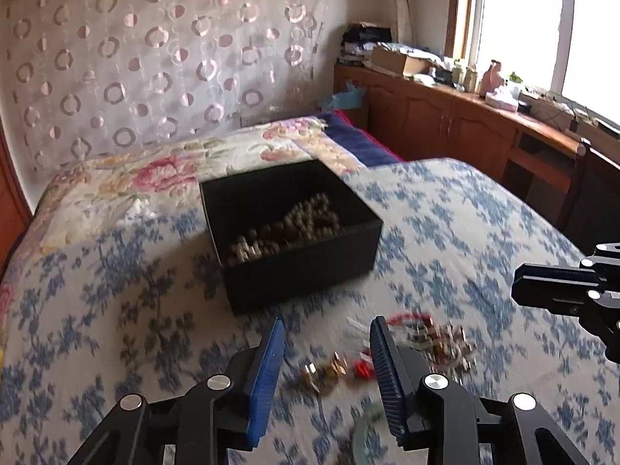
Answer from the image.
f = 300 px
depth of the box at 253,199
[mm]
=> The box at 253,199 sits about 300 mm away.
Looking at the picture, what's the actual width of the box at 253,199? [mm]
=> Approximately 141 mm.
Tell me the distance between the blue-flowered cloth at 118,313 and the box at 253,199. [mm]
=> It's about 176 mm.
